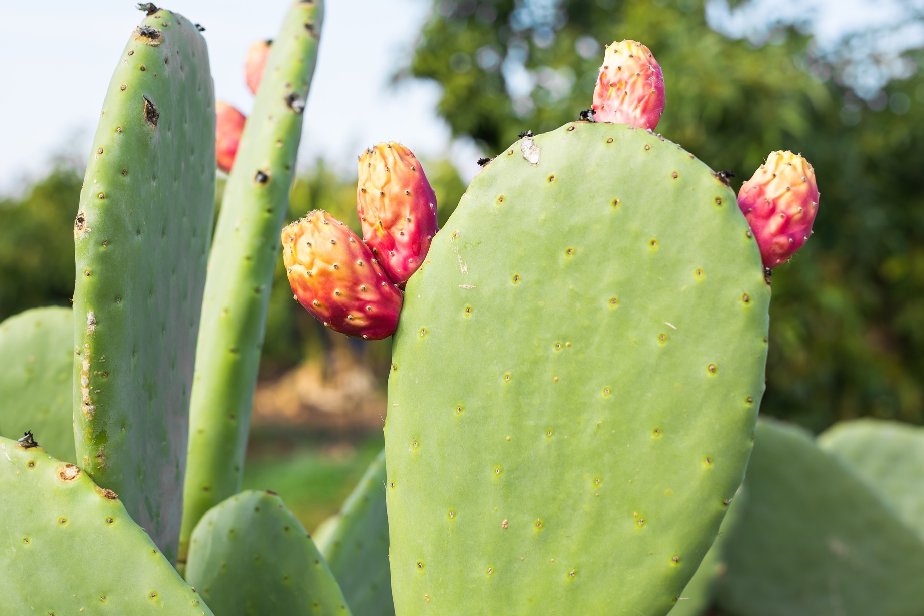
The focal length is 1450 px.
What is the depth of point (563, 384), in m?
0.762
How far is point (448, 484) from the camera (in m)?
0.776
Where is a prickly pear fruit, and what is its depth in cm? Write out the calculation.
Pixel: (395, 208)
Edge pixels: (385, 144), (407, 281)
Apparent size = sqrt((407 - 385)^2 + (281 - 144)^2) = 139 px
Physical size: about 7.5 cm
Depth = focal length * physical size / apparent size = 1450 * 7.5 / 139 = 78.2 cm
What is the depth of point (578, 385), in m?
0.761
